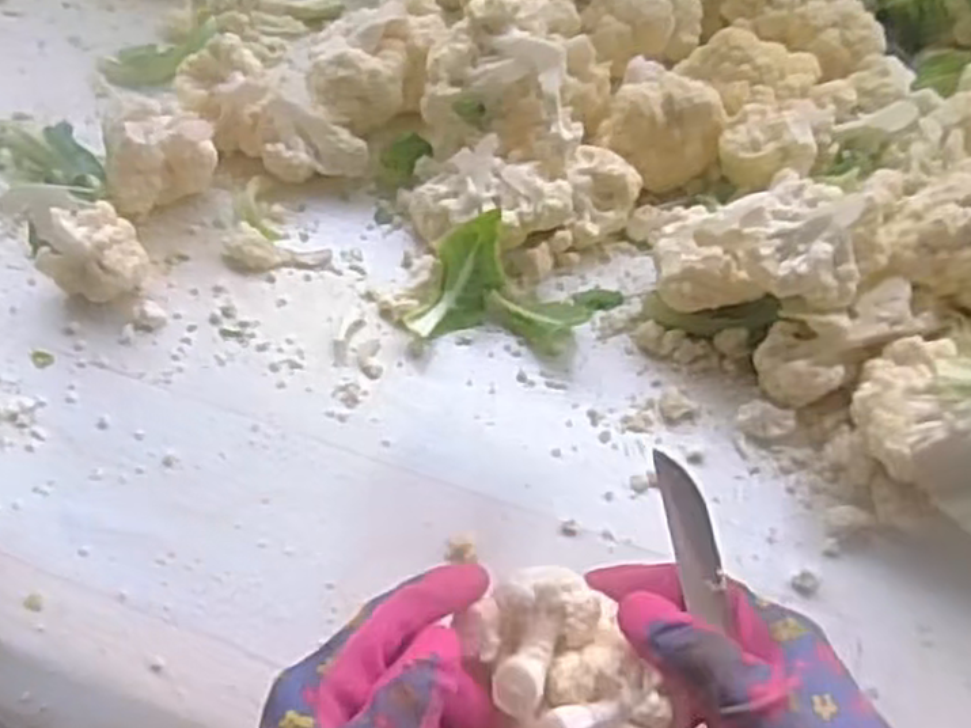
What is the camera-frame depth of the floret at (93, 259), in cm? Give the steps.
Edge pixels: (34, 259), (150, 260)
Actual span across the line of sight ≈ 7.0 cm
Apparent span = √((150 - 34)² + (260 - 259)²) = 116 px
Focal length ≈ 1020 px
Depth = focal length × actual span / apparent span = 1020 × 7.0 / 116 = 61.6 cm
